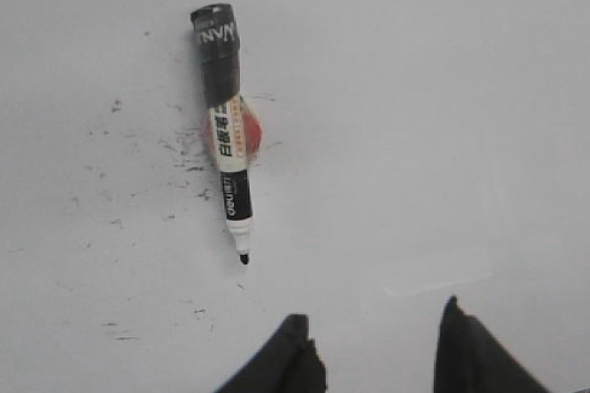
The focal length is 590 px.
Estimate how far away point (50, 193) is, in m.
0.32
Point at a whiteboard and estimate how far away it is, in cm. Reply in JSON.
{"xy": [525, 137], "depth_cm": 36.3}
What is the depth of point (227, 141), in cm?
30.1
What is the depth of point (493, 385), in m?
0.09
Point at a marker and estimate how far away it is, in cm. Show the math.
Position in the image: (213, 22)
Edge pixels: (210, 4), (249, 240)
Size in the image = sqrt((249 - 210)^2 + (240 - 4)^2) = 239 px
True size: about 12.2 cm
Depth = focal length * true size / size in the image = 590 * 12.2 / 239 = 30.1 cm
